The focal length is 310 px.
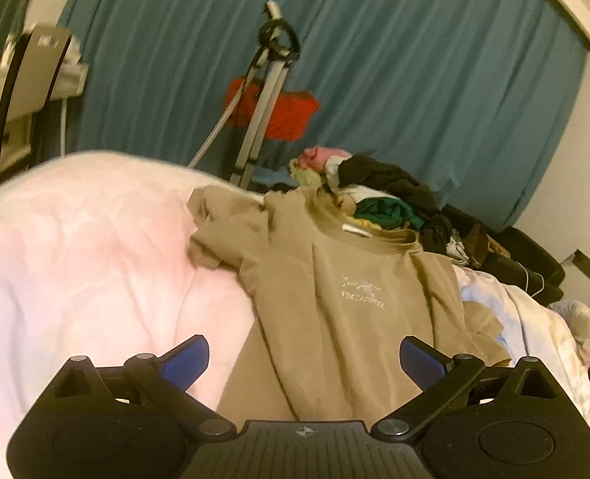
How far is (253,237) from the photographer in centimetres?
36.4

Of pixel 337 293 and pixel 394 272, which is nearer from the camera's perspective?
pixel 337 293

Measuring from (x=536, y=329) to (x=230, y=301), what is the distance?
2.079 feet

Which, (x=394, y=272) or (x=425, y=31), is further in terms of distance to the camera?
(x=425, y=31)

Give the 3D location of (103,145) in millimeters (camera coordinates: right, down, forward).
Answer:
(-1059, -544, 1410)

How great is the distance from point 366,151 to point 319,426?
153.3cm

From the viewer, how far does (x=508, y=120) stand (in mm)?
1364

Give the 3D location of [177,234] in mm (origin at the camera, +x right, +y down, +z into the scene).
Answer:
(-141, -8, 349)

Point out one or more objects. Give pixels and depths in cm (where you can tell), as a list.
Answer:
- tan shirt (343, 291)
- bed (78, 267): 24.2 cm

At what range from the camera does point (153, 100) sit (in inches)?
52.27

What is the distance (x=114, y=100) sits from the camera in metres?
1.306

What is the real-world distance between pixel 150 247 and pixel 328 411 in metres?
0.244

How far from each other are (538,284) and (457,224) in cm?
61.9

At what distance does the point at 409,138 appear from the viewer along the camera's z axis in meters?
1.422

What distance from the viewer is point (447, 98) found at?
1314 mm

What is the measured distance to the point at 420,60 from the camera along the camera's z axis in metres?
1.248

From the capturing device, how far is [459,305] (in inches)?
16.31

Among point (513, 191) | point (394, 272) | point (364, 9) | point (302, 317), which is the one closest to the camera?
point (302, 317)
